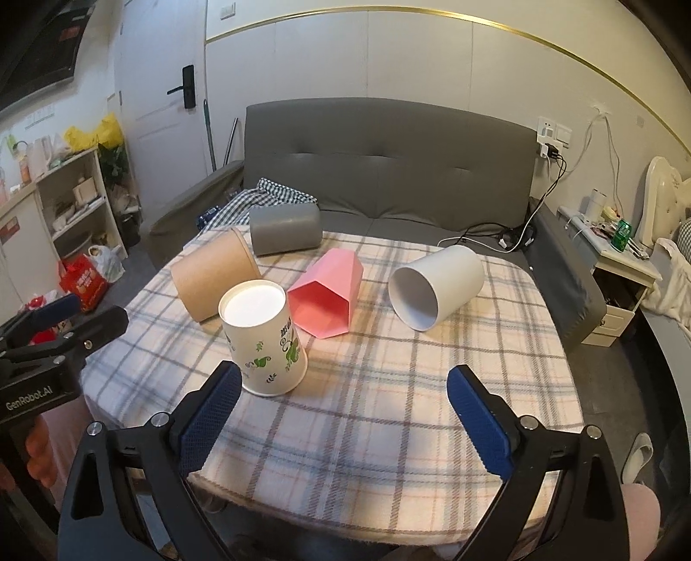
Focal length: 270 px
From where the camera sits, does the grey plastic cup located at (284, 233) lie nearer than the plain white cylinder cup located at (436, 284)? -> no
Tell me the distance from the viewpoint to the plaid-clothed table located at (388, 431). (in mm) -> approximately 191mm
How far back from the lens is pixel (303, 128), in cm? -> approximately 86.9cm
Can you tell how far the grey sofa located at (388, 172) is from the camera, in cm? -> approximately 87.3cm
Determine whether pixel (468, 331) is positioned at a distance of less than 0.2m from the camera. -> no
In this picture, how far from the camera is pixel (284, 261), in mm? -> approximately 374mm
